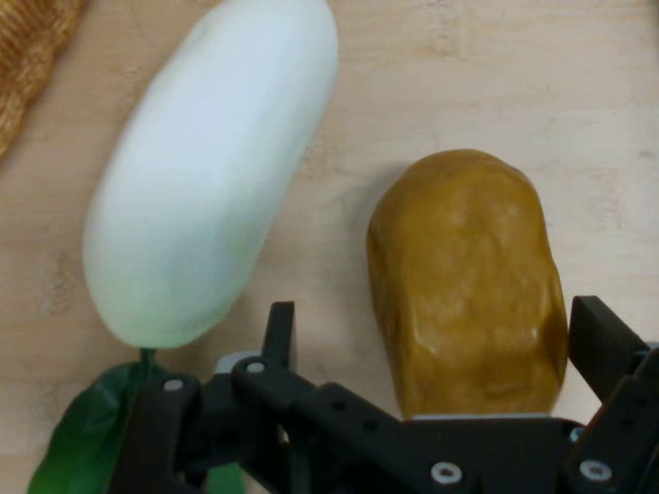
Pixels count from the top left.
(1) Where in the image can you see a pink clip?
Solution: not in this picture
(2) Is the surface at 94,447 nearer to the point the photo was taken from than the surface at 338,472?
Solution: nope
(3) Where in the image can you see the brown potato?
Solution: 469,284
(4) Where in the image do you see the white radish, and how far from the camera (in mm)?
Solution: 211,170, 186 millimeters
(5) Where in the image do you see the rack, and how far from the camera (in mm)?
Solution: can't see any rack
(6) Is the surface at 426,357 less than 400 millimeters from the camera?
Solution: yep
